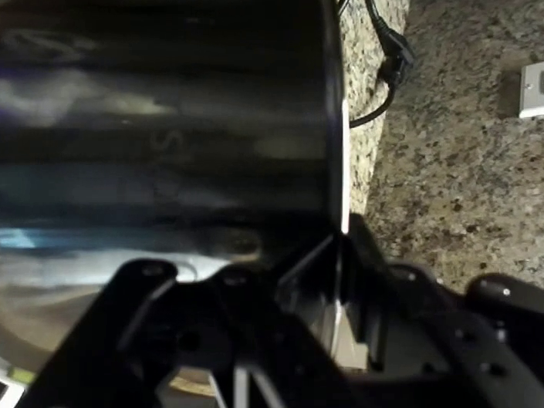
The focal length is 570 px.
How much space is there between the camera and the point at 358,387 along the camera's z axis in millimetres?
88

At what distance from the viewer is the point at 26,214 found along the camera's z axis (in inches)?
5.74

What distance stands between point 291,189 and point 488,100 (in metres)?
0.518

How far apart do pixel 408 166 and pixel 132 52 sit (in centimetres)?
49.5

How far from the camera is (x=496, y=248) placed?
507mm

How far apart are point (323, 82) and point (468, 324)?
0.240 ft

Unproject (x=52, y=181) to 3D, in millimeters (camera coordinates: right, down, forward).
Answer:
(-58, -6, 145)

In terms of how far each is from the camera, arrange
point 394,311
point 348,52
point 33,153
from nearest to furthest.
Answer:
point 394,311
point 33,153
point 348,52

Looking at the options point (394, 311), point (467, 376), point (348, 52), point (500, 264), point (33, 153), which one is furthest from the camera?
point (348, 52)

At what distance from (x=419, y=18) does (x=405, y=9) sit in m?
0.025

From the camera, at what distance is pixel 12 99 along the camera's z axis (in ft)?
0.475

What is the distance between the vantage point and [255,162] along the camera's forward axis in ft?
0.487

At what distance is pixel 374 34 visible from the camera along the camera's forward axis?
0.668 metres

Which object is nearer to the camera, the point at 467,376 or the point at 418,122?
the point at 467,376

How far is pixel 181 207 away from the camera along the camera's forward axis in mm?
148

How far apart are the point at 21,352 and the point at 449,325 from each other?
4.64 inches

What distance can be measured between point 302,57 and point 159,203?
5.4 cm

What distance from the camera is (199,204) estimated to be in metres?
0.148

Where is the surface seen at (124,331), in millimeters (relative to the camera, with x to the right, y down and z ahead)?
(-28, 24, 104)

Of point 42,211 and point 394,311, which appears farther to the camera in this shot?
point 42,211

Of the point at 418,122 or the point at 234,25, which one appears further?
the point at 418,122

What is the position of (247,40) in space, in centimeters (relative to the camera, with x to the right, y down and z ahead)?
(-0.7, -4.4, 15.2)

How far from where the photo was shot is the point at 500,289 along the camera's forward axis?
12.5 cm
